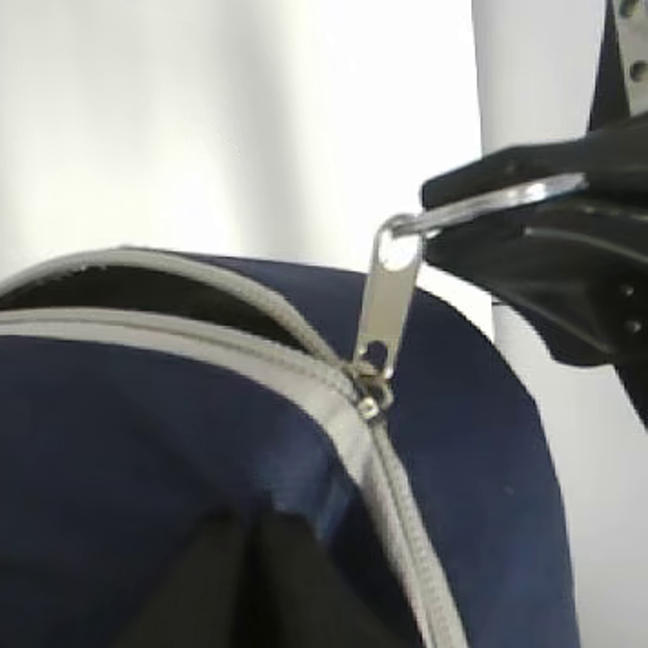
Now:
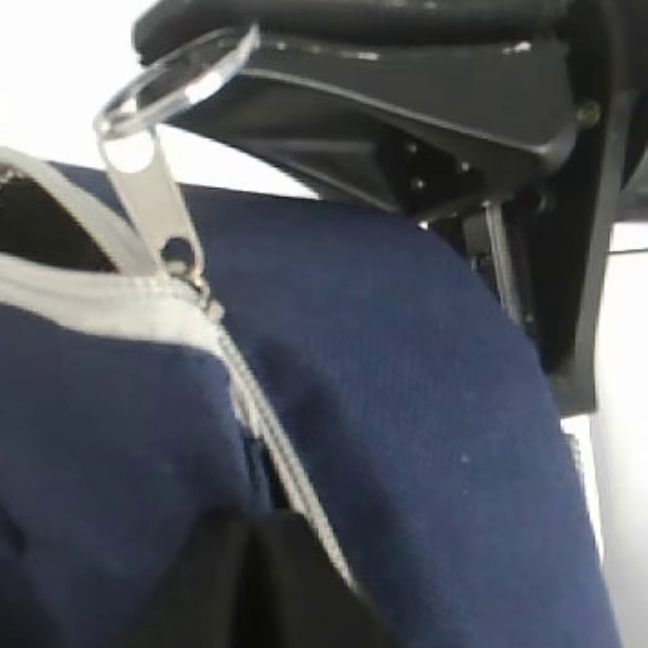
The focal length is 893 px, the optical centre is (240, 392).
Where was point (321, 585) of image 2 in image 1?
on the gripper
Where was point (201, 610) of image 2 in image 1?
on the gripper
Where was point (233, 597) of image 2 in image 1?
on the gripper
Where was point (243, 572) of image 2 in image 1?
on the gripper
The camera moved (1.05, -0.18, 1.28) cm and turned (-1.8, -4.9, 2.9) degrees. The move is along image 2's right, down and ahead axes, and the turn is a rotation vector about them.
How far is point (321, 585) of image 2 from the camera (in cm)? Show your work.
In image 1: it moves with the camera, so can't triangulate
Estimated depth ≈ 9.7 cm
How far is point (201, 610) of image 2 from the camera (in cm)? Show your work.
In image 1: it moves with the camera, so can't triangulate
Estimated depth ≈ 9.0 cm
